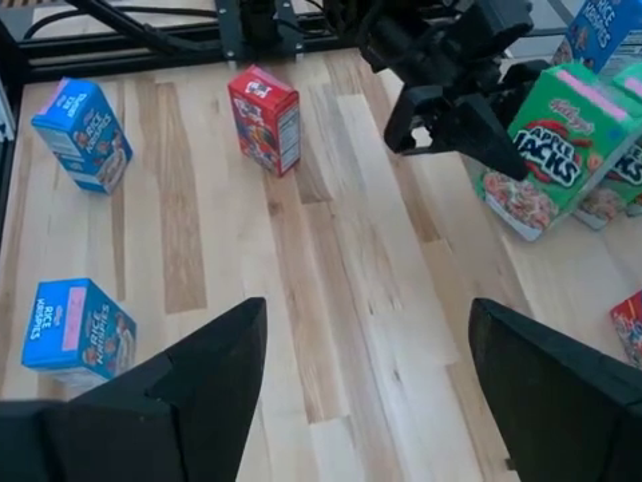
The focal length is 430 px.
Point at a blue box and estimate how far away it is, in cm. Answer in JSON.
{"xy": [621, 28], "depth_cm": 37.4}
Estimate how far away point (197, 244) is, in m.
0.534
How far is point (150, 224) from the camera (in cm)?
54.4
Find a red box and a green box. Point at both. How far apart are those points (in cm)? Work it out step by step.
Red box: at (264, 99), depth ≈ 48.7 cm
Green box: at (579, 125), depth ≈ 29.7 cm
Gap across the image ≈ 26.0 cm
Depth gap = 48.7 - 29.7 = 19.0 cm
Straight-line distance = sqrt(gap across the image^2 + depth gap^2) = sqrt(26.0^2 + 19.0^2) = 32.2 cm
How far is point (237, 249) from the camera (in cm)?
53.3
